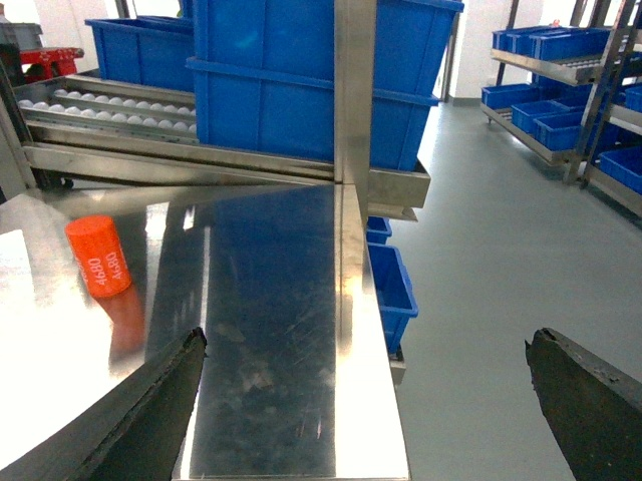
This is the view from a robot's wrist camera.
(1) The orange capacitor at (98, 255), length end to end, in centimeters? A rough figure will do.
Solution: Roughly 9cm.
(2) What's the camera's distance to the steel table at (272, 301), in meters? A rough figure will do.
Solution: Roughly 0.45m.
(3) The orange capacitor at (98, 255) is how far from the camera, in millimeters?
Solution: Roughly 426mm.
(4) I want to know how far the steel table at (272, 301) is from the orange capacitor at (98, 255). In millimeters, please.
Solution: Roughly 193mm.
